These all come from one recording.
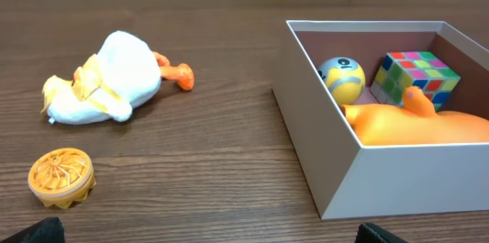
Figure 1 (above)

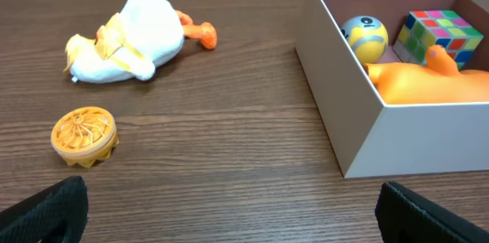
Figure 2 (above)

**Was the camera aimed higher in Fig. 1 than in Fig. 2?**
yes

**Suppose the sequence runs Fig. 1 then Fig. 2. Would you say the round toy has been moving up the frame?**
yes

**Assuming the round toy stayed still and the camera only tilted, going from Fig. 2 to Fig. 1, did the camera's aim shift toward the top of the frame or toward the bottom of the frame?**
toward the top of the frame

